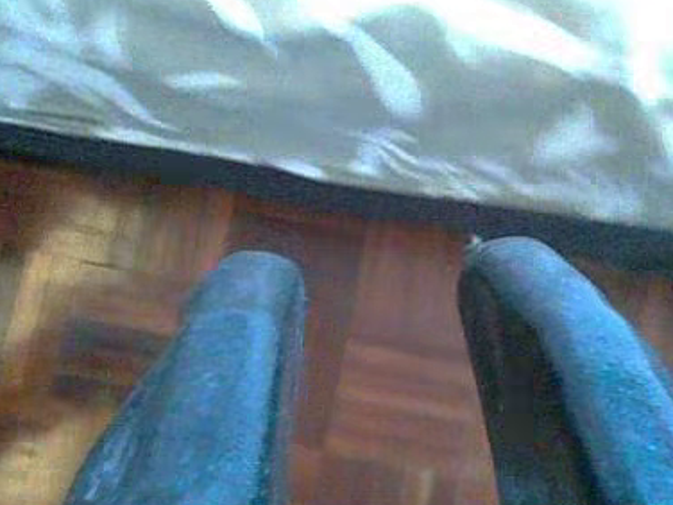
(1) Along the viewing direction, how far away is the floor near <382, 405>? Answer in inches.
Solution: 27.4 inches
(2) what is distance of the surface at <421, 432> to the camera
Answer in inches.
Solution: 27.5 inches
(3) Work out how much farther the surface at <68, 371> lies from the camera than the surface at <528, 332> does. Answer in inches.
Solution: 23.8 inches
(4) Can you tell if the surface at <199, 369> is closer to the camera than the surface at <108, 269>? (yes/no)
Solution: yes
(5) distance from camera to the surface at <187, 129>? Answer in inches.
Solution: 15.3 inches
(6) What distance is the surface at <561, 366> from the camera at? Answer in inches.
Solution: 2.6 inches
